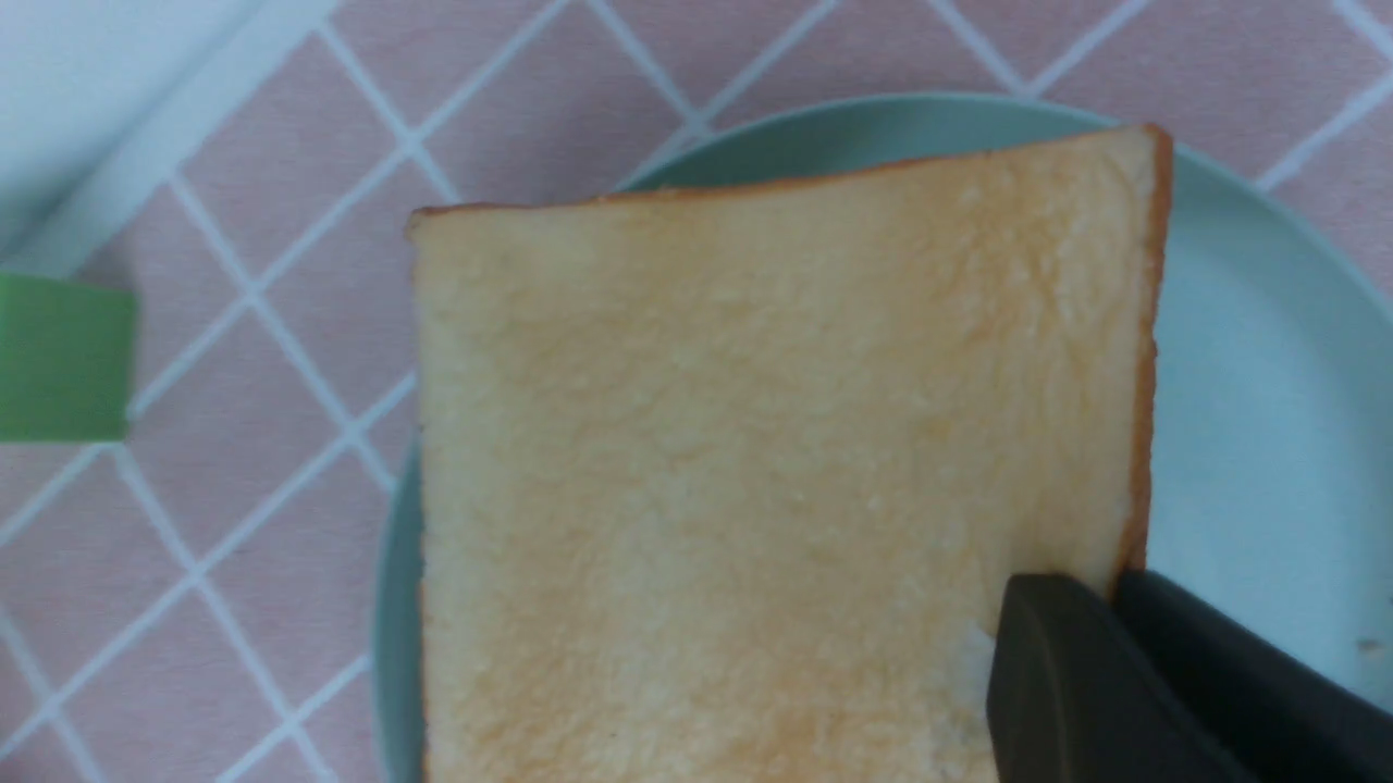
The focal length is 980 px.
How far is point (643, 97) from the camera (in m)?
0.202
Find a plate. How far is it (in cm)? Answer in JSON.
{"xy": [1253, 359], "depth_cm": 16.2}
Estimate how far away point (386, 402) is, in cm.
20.8
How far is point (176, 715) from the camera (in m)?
0.213
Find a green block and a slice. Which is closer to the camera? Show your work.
Green block: pixel (61, 353), depth ≈ 19.8 cm
Slice: pixel (761, 456), depth ≈ 11.6 cm
Comparison: 11.6 < 19.8
Closer: slice
